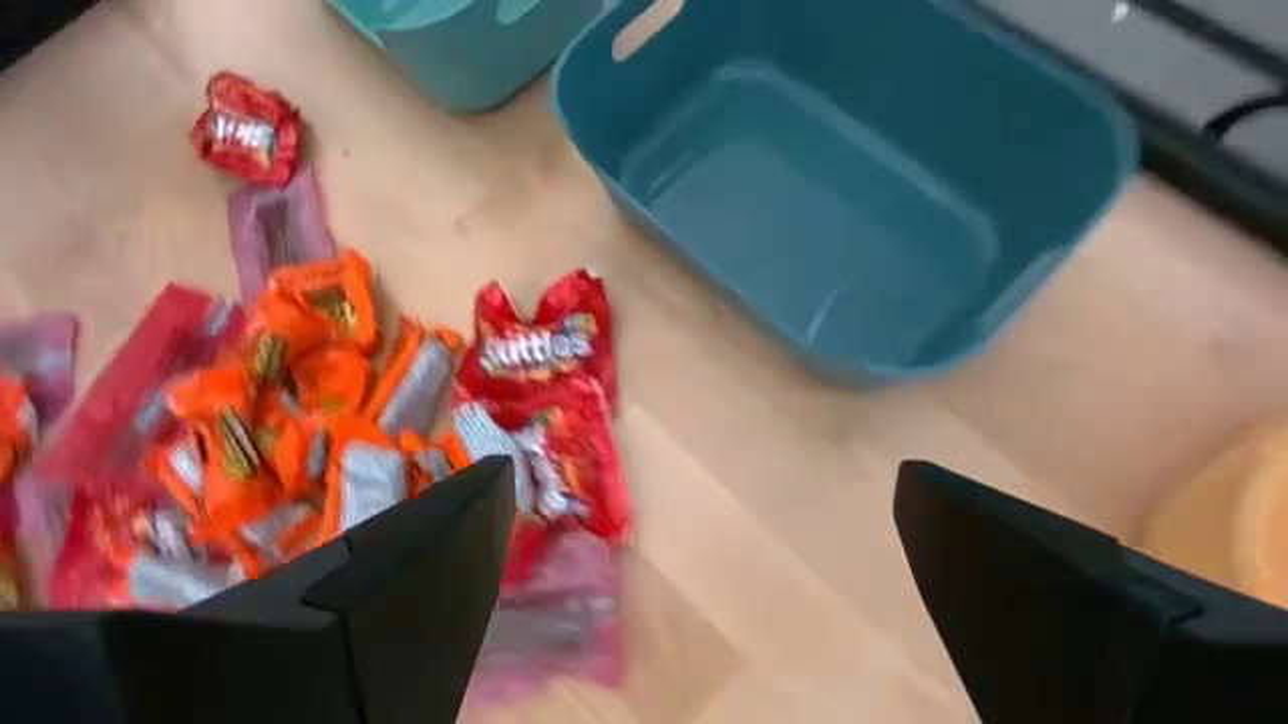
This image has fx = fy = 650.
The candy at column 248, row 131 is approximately 6.0cm in width.
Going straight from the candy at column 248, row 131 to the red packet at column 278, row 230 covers 6.1cm.
